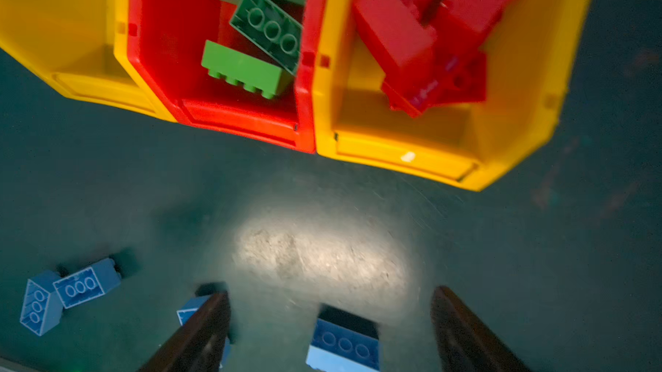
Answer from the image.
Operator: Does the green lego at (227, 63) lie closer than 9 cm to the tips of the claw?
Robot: no
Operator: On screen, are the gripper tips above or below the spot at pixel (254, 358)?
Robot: above
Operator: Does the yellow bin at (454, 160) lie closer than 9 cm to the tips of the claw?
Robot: no
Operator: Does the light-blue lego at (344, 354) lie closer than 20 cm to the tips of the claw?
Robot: yes
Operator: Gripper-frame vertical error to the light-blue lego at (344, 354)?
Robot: down: 15.1 cm
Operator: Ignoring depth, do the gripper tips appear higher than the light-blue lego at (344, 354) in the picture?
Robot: yes
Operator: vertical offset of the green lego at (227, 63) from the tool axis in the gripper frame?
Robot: up: 6.9 cm
